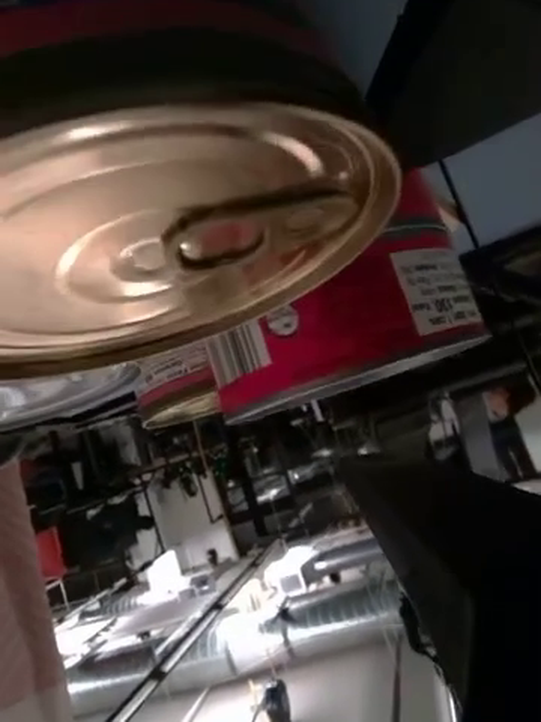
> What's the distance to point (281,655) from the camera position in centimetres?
I'd say 439.8 centimeters.
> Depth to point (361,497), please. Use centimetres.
I'd say 9.0 centimeters.
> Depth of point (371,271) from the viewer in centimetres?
I'd say 11.3 centimeters.
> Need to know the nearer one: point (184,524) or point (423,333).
I'd say point (423,333).
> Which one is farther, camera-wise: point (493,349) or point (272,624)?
Point (272,624) is further.
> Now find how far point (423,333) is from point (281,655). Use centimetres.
My estimate is 504.2 centimeters.
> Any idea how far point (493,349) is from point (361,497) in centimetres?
My estimate is 96.4 centimeters.
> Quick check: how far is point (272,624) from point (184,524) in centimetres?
153.4 centimeters
